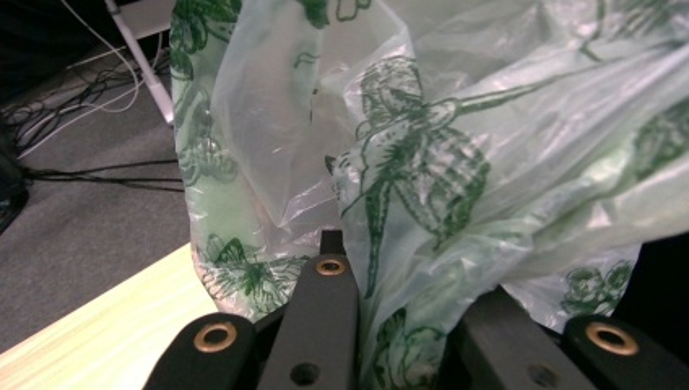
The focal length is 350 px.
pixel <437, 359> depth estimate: 0.07 m.
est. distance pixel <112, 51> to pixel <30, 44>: 0.32 m.
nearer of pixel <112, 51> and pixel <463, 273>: Pixel <463, 273>.
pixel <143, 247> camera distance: 1.23 m.
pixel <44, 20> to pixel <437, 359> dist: 2.24 m.
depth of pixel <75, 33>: 1.73 m.
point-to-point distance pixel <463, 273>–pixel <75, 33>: 2.29 m.
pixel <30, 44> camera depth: 1.63 m.
